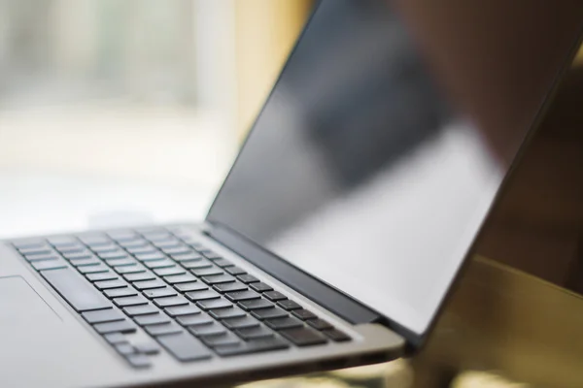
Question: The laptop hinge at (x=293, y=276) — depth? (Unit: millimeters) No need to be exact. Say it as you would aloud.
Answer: Seven hundred five millimetres.

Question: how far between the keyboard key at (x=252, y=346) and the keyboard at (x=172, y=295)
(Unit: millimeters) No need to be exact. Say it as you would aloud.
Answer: Eighty-seven millimetres.

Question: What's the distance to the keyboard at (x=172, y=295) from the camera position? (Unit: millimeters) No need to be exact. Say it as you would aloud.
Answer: Six hundred seventy-two millimetres.

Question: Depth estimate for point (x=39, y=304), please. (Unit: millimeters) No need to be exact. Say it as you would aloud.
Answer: Six hundred fifty-four millimetres.

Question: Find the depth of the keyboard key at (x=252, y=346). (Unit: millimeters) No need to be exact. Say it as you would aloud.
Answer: Six hundred one millimetres.

